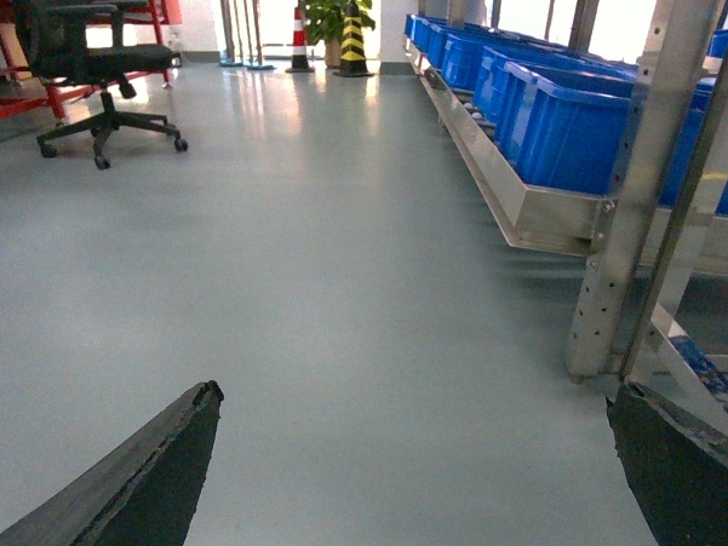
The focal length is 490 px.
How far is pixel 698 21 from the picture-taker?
604 mm

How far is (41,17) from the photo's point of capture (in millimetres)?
1929

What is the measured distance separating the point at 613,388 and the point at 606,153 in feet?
1.440

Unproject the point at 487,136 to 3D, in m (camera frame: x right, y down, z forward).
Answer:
(0.270, -0.300, 1.071)

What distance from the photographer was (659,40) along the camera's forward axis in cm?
63.0

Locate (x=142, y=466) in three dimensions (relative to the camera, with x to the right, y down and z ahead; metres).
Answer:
(-0.035, 0.030, 0.075)

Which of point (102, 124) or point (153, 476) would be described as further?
point (102, 124)

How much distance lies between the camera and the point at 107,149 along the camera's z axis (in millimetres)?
2358

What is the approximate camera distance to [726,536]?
0.070 metres

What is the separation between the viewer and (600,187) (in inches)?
32.41

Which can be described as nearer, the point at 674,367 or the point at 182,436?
the point at 182,436

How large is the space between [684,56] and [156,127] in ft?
7.251

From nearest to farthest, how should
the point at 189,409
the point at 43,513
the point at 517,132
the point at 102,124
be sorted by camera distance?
the point at 43,513 < the point at 189,409 < the point at 517,132 < the point at 102,124

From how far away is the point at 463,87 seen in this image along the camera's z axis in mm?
1629

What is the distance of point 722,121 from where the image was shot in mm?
616

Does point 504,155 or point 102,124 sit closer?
point 504,155

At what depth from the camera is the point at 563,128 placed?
78.6 centimetres

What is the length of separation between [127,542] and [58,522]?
0.038 feet

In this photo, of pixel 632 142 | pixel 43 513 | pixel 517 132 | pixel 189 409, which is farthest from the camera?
pixel 517 132

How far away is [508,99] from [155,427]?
1.086 m

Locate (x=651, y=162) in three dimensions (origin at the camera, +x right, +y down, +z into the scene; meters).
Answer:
(0.412, -0.159, 0.697)

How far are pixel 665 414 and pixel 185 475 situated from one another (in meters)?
0.086
